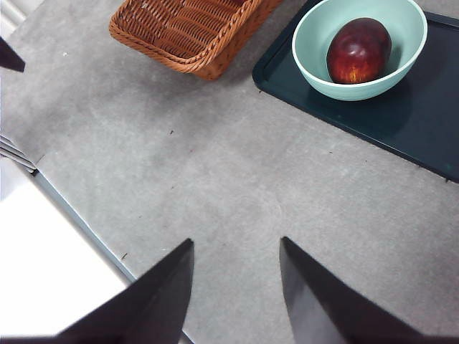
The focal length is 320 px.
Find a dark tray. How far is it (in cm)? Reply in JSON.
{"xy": [401, 122], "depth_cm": 31.7}
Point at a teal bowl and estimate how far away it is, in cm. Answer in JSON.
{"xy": [309, 42], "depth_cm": 34.2}
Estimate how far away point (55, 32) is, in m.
0.595
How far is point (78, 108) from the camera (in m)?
0.486
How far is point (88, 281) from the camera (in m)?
0.361
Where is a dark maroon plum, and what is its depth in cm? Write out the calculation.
Pixel: (358, 51)
Opposite edges: (328, 51), (389, 51)
Size in the image = 389 - 328 = 61 px
True size ≈ 5.6 cm
Distance = focal length * true size / size in the image = 320 * 5.6 / 61 = 29.4 cm
